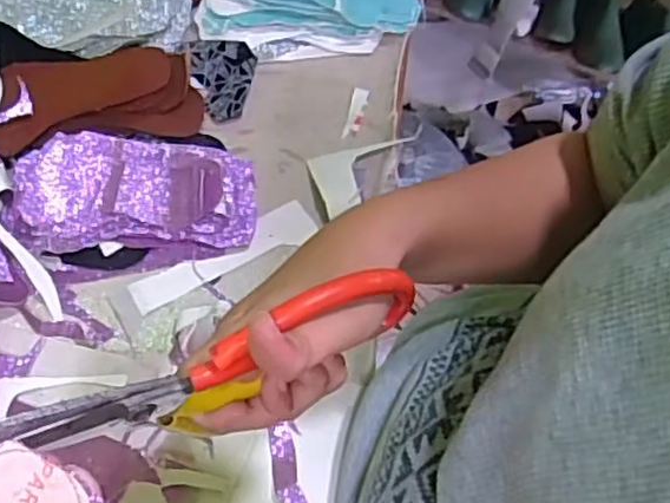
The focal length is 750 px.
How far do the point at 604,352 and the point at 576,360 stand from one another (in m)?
0.012

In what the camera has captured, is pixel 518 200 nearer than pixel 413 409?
Yes

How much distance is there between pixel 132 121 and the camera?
0.648m

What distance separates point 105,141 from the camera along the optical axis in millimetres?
629

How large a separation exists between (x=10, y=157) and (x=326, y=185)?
0.906 ft

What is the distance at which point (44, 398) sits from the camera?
1.763ft

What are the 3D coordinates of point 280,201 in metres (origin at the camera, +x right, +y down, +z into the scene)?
(-0.050, -0.044, 0.651)

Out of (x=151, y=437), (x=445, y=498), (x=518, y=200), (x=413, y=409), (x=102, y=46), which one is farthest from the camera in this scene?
(x=102, y=46)

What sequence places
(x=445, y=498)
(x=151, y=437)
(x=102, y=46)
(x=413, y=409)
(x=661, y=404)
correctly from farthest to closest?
(x=102, y=46) → (x=151, y=437) → (x=413, y=409) → (x=445, y=498) → (x=661, y=404)

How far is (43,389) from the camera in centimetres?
53.8

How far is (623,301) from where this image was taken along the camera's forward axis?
0.933ft

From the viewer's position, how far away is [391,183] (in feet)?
2.183

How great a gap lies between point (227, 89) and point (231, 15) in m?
0.079

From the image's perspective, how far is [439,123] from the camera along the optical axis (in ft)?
5.273

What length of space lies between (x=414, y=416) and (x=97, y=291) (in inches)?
11.11

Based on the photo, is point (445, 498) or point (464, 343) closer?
point (445, 498)

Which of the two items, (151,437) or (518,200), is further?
(151,437)

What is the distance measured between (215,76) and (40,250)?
235 mm

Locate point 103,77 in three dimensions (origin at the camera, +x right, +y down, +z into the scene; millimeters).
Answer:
(-211, -158, 650)

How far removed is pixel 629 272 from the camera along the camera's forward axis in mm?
289

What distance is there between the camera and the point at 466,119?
5.477 ft

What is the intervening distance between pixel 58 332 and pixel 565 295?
40.1 cm

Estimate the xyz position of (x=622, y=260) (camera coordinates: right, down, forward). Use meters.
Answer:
(0.100, 0.003, 0.295)
